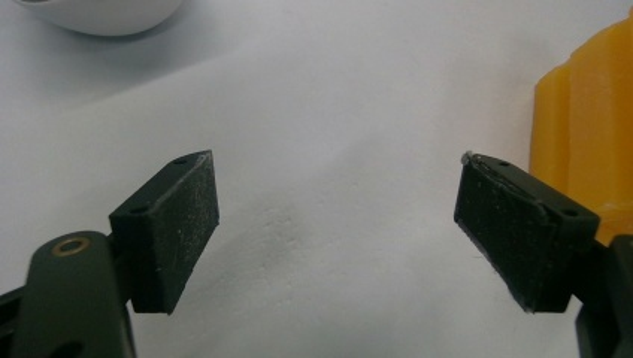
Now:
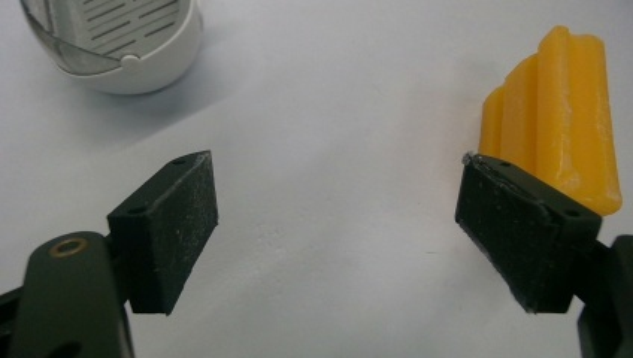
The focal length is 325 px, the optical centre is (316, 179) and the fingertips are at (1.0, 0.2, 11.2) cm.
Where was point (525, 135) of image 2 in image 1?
[615, 118]
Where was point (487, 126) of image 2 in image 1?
[543, 111]
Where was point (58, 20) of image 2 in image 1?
out of view
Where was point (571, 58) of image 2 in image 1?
out of view
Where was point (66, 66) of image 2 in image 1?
out of view
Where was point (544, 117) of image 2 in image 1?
out of view
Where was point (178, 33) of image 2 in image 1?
out of view
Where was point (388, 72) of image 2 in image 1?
[427, 40]
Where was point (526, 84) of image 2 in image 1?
[610, 55]
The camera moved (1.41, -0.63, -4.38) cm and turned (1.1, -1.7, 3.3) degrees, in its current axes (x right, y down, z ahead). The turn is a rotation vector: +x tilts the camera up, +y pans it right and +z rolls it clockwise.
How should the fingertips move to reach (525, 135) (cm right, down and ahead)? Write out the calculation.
In image 1: (615, 118)
Lens distortion: small
Without the rotation = (615, 118) rotated by (-1.1, 1.7, -3.3) degrees = (628, 105)
Shift in x = 628 - 525 = 103 px
Pixels from centre = 628 - 316 = 312 px
Depth = (focal length * move right - pixels from centre * move ahead) / shift = (325 * 1.41 - 312 * (-4.38)) / 103 = (458.25 - (-1366.56)) / 103 = 1824.81 / 103 = 17.7 cm
Right of the camera = (x - centre x) * depth / focal length = (525 - 316) * 17.7 / 325 = 11.4 cm
Down from the camera = (y - centre y) * depth / focal length = (135 - 179) * 17.7 / 325 = -2.4 cm
Offset = (right, down, depth) - fingertips = (11.4, -2.4, 17.7) - (1.0, 0.2, 11.2) = (10.4, -2.6, 6.5) cm
Between the fingers? no
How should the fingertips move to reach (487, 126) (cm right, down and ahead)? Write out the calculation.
In image 1: (543, 111)
Lens distortion: small
Without the rotation = (543, 111) rotated by (-1.1, 1.7, -3.3) degrees = (552, 103)
Shift in x = 552 - 487 = 65 px
Pixels from centre = 552 - 316 = 236 px
Depth = (focal length * move right - pixels from centre * move ahead) / shift = (325 * 1.41 - 236 * (-4.38)) / 65 = (458.25 - (-1033.68)) / 65 = 1491.93 / 65 = 23.0 cm
Right of the camera = (x - centre x) * depth / focal length = (487 - 316) * 23.0 / 325 = 12.1 cm
Down from the camera = (y - centre y) * depth / focal length = (126 - 179) * 23.0 / 325 = -3.8 cm
Offset = (right, down, depth) - fingertips = (12.1, -3.8, 23.0) - (1.0, 0.2, 11.2) = (11.1, -4.0, 11.8) cm
Between the fingers? no
